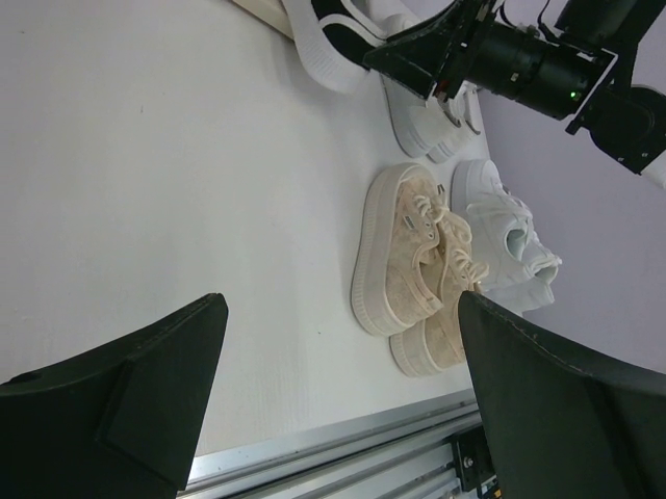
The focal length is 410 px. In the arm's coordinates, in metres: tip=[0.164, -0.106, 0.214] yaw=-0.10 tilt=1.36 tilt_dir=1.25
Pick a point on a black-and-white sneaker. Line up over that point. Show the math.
Black-and-white sneaker: at (334, 33)
Where the gripper would land: (132, 356)
Error right in the image: about 0.100 m
Error up in the image: about 0.320 m
Image right, in the arm's axes = (cos(yaw), sin(yaw)) = (cos(-0.10), sin(-0.10)) = (0.995, -0.100)
Image up, in the arm's axes = (-sin(yaw), cos(yaw)) = (0.100, 0.995)
Move = error right * image right + error up * image up = 0.100 * (0.995, -0.100) + 0.320 * (0.100, 0.995) = (0.132, 0.308) m
Goal = tip + move = (0.164, -0.106) + (0.132, 0.308) = (0.296, 0.202) m
Distance to move = sqrt(0.132^2 + 0.308^2) = 0.335 m
Lined up already (within 0.02 m)? 0.335 >= 0.02, so no
